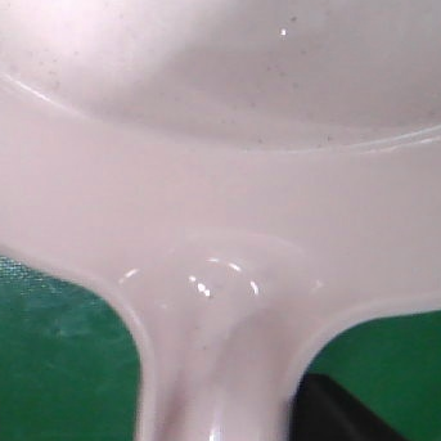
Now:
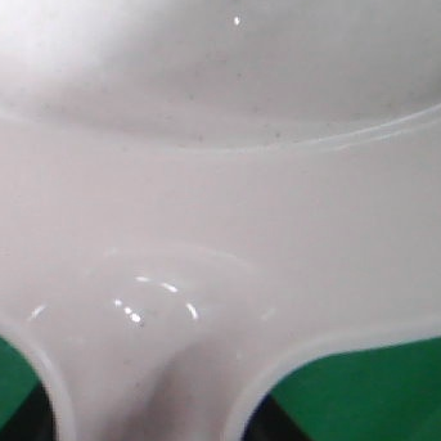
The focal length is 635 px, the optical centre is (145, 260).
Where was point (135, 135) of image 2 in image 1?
[184, 142]
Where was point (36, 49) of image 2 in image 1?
[101, 65]
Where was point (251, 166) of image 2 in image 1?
[287, 172]
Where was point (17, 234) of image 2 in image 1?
[83, 221]
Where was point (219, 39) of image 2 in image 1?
[263, 59]
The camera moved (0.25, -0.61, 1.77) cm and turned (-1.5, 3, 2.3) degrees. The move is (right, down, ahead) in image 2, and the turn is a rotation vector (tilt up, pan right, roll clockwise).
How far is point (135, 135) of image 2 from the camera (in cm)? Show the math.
In image 1: (184, 142)
Lens distortion: small
Without the rotation = (184, 142) rotated by (1.5, -3, -2.3) degrees = (146, 124)
Disparity in x = 146 − 135 = 11 px
Pixels from centre = 146 − 145 = 1 px
Depth = (focal length × move right − pixels from centre × move ahead) / disparity = (635 × 0.25 − 1 × 1.77) / 11 = (158.75 − 1.77) / 11 = 156.98 / 11 = 14.3 cm
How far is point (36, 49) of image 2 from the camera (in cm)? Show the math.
In image 1: (101, 65)
Lens distortion: small
Without the rotation = (101, 65) rotated by (1.5, -3, -2.3) degrees = (59, 48)
Disparity in x = 59 − 36 = 23 px
Pixels from centre = 59 − 145 = -86 px
Depth = (focal length × move right − pixels from centre × move ahead) / disparity = (635 × 0.25 − (-86) × 1.77) / 23 = (158.75 − (-152.22)) / 23 = 310.97 / 23 = 13.5 cm
